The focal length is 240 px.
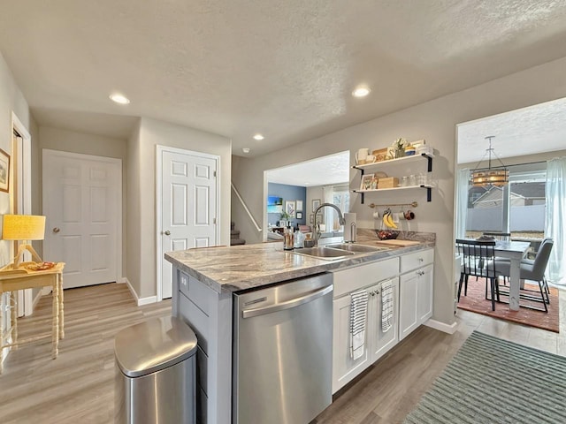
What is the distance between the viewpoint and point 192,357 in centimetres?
111

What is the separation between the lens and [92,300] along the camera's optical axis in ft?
10.7

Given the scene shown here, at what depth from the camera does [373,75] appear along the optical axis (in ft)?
7.07

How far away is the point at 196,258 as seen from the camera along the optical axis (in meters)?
1.58

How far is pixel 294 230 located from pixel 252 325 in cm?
107

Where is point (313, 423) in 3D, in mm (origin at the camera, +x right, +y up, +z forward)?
(178, -1238, 1415)

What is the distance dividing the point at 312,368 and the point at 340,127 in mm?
3074

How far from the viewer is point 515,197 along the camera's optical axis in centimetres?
505

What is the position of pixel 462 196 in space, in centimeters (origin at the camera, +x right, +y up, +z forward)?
(422, 36, 567)

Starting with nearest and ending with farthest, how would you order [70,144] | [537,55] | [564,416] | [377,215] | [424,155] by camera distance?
[564,416], [537,55], [424,155], [377,215], [70,144]

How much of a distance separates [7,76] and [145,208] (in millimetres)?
1665

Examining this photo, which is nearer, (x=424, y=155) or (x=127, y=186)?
(x=424, y=155)

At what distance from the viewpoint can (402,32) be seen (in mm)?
1629

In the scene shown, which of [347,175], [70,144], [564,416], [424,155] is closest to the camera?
[564,416]

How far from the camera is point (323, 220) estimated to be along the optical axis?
32.8 feet

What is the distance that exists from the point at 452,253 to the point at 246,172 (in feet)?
14.6

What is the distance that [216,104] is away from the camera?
2.75 m

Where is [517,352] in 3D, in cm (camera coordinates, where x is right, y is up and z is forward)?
(203, -122, 210)

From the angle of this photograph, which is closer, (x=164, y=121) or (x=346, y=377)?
(x=346, y=377)

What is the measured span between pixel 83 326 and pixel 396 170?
3876 millimetres

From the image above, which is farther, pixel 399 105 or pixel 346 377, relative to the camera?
pixel 399 105

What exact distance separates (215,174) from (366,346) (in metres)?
3.09

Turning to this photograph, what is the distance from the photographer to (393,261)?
6.57 ft
